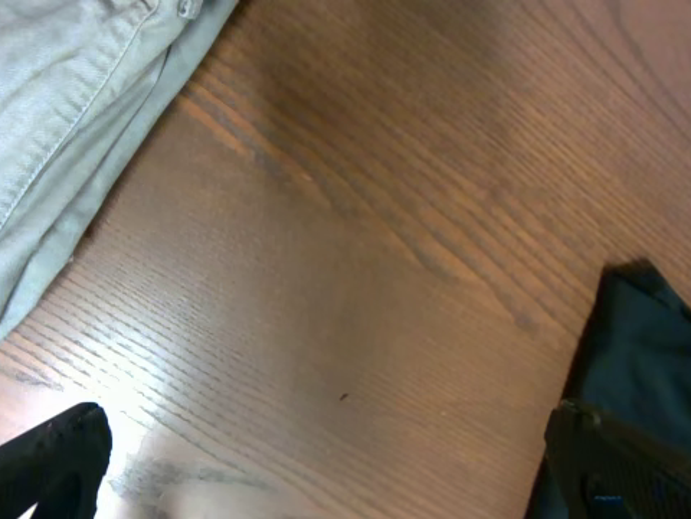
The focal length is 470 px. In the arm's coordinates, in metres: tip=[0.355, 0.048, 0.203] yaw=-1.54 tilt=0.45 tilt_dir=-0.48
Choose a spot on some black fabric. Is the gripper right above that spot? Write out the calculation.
Black fabric: at (658, 372)
Going straight down, the gripper lands at: (253, 289)
Gap right in the image ≈ 0.318 m
Gap up in the image ≈ -0.072 m
Image right, in the arm's axes = (cos(yaw), sin(yaw)) = (cos(-1.54), sin(-1.54)) = (0.031, -1.000)
Image up, in the arm's axes = (-sin(yaw), cos(yaw)) = (1.000, 0.031)
Move = gap right × image right + gap up × image up = 0.318 × (0.031, -1.000) + (-0.072) × (1.000, 0.031) = (-0.062, -0.320) m
Goal = tip + move = (0.355, 0.048) + (-0.062, -0.320) = (0.293, -0.272) m
Length of the move = √((-0.062)² + (-0.320)²) = 0.326 m
Lined up (within 0.02 m)? 0.326 ≥ 0.02, so no
